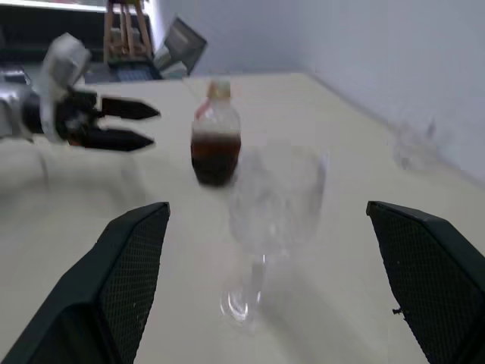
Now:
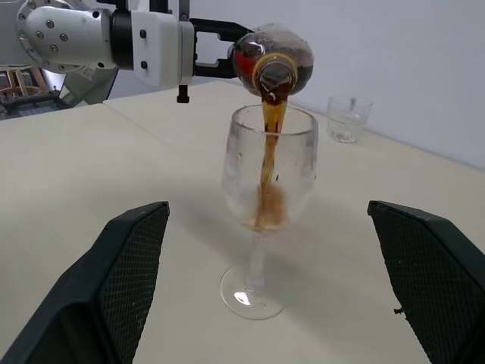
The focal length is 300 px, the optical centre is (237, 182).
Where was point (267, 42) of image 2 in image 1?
moved
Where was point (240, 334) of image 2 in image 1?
[223, 337]
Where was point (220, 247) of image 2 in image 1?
[236, 251]
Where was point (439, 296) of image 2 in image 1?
on the gripper
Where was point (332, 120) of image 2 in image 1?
[401, 144]
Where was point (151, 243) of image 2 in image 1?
on the gripper
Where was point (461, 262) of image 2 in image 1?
on the gripper
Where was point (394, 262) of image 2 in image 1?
on the gripper
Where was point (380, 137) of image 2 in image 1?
[454, 173]
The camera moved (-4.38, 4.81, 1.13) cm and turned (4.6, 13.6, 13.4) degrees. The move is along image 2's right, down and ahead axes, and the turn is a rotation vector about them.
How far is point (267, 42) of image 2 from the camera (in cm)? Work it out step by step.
Match in image 1: it moved, so can't triangulate
Estimated depth ~ 20.6 cm
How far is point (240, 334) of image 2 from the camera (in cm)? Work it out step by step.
Match in image 1: (223, 337)
Lens distortion: small
With the camera's turn undone = (223, 337) rotated by (-4.6, -13.6, -13.4) degrees = (191, 381)
Shift in x = 191 - 240 = -49 px
Pixels from centre = 191 - 237 = -46 px
Depth = (focal length * move right - pixels from centre * move ahead) / shift = (300 * (-4.38) - (-46) * 1.13) / (-49) = (-1314 - (-51.98)) / (-49) = -1262.02 / (-49) = 25.8 cm
